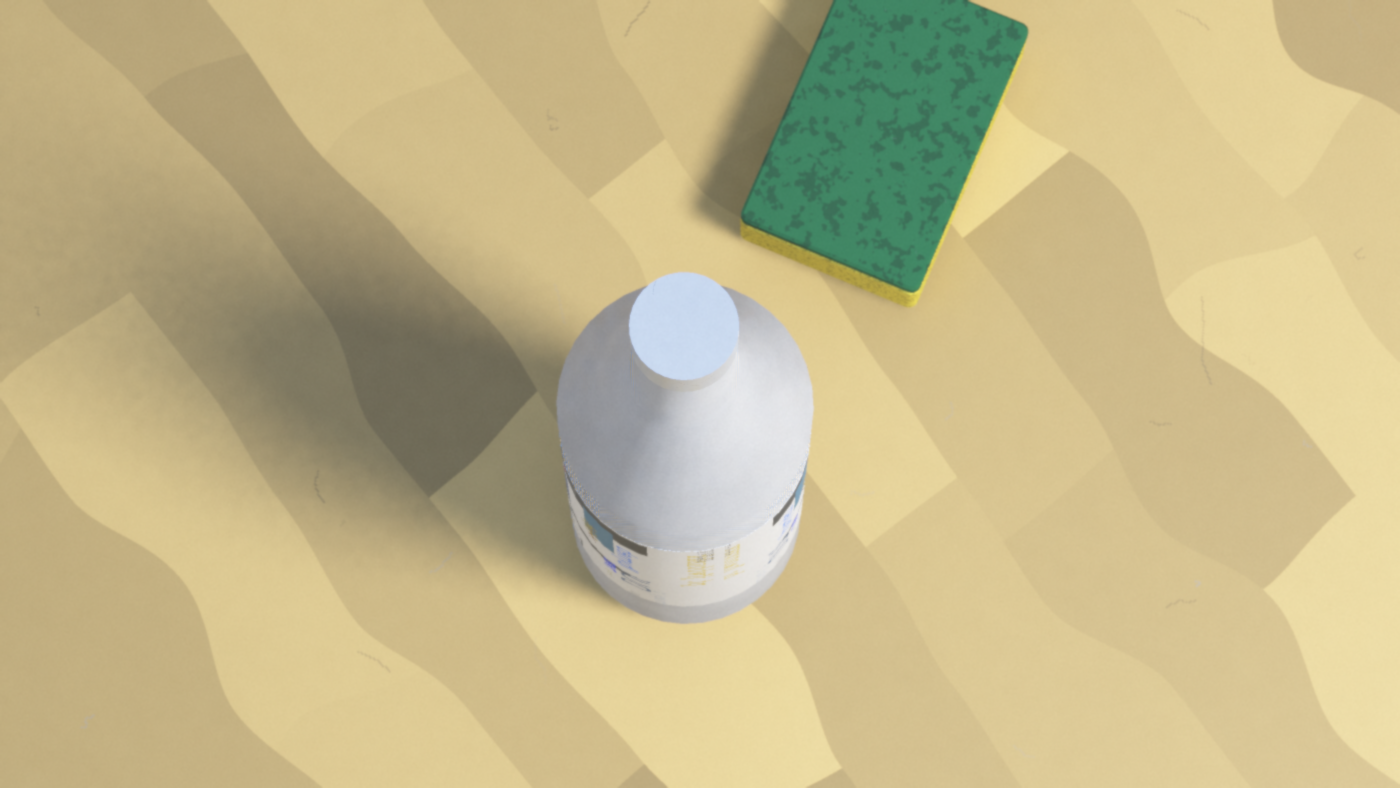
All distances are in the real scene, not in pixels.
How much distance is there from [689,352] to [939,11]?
0.331 metres

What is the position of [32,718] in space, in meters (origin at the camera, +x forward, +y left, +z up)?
(1.618, 0.220, -0.107)

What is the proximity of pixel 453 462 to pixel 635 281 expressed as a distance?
8.7cm

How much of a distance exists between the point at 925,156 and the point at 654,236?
0.097 meters

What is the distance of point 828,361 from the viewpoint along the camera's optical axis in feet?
5.384

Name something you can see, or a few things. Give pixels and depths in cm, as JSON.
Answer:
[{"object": "bottle", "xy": [685, 448], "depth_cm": 140.5}]

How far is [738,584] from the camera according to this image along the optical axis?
1566mm

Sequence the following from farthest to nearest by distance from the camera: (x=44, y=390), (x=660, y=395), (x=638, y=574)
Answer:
(x=44, y=390) → (x=638, y=574) → (x=660, y=395)

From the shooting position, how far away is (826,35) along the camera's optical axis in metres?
1.631

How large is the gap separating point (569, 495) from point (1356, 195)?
30.3cm

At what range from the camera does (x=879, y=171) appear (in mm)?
1623

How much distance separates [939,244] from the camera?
1.627 metres

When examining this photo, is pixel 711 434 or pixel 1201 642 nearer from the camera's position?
pixel 711 434

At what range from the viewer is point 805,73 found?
162.9 centimetres

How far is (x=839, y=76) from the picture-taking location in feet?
5.344

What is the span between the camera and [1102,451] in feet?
5.365

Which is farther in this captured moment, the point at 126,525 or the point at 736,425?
the point at 126,525

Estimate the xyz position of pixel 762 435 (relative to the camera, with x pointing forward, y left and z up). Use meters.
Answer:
(1.420, -0.018, -0.012)
